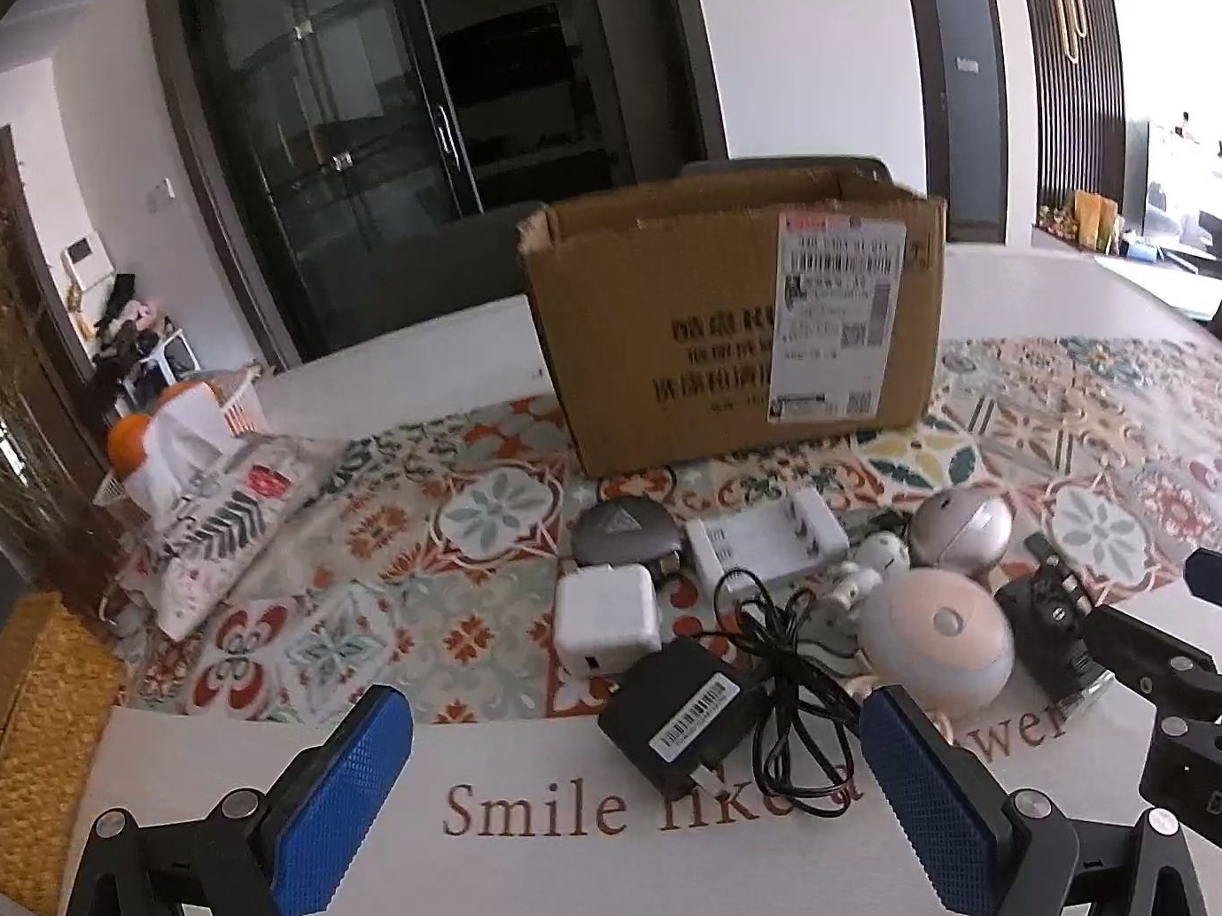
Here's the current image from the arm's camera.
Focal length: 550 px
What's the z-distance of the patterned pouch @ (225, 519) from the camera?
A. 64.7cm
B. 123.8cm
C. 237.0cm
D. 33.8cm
D.
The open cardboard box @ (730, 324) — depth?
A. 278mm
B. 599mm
A.
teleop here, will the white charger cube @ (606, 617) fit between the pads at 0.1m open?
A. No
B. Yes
B.
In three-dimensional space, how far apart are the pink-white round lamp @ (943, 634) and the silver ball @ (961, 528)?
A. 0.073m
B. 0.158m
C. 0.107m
A.
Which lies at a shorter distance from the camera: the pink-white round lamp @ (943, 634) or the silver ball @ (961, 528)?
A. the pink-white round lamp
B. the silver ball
A.
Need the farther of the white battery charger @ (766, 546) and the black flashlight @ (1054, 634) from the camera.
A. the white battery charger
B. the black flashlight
A.
